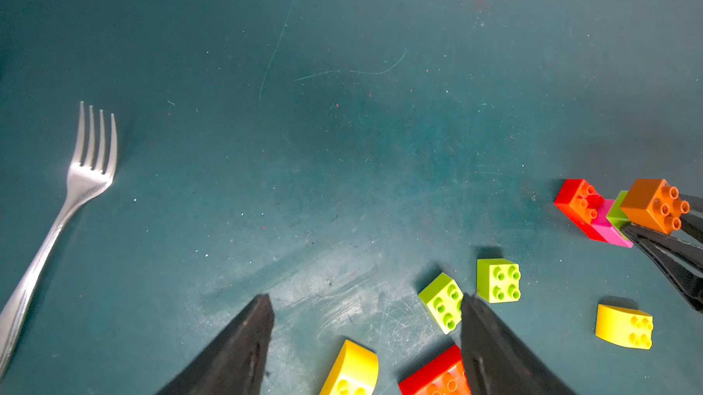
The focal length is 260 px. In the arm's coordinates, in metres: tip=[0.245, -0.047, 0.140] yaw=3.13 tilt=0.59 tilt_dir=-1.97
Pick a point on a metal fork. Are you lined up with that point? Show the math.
Metal fork: pixel (86, 177)
Spot straight below the gripper: (331, 241)
Error right in the image ≈ -0.172 m
Error up in the image ≈ 0.049 m
Image right, in the arm's axes = (cos(yaw), sin(yaw)) = (cos(3.13), sin(3.13)) = (-1.000, 0.012)
Image up, in the arm's axes = (-sin(yaw), cos(yaw)) = (-0.012, -1.000)
Move = error right × image right + error up × image up = -0.172 × (-1.000, 0.012) + 0.049 × (-0.012, -1.000) = (0.171, -0.051) m
Target = tip + move = (0.245, -0.047) + (0.171, -0.051) = (0.416, -0.098) m
Distance to move = √(0.171² + (-0.051)²) = 0.178 m
Lined up (within 0.02 m)? 0.178 ≥ 0.02, so no
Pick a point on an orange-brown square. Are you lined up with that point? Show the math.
Orange-brown square: pixel (656, 204)
Spot straight below the gripper: (331, 241)
Error right in the image ≈ 0.251 m
Error up in the image ≈ 0.029 m
Image right, in the arm's axes = (cos(yaw), sin(yaw)) = (cos(3.13), sin(3.13)) = (-1.000, 0.012)
Image up, in the arm's axes = (-sin(yaw), cos(yaw)) = (-0.012, -1.000)
Move = error right × image right + error up × image up = 0.251 × (-1.000, 0.012) + 0.029 × (-0.012, -1.000) = (-0.251, -0.026) m
Target = tip + move = (0.245, -0.047) + (-0.251, -0.026) = (-0.006, -0.073) m
Distance to move = √((-0.251)² + (-0.026)²) = 0.252 m
Lined up (within 0.02 m)? 0.252 ≥ 0.02, so no
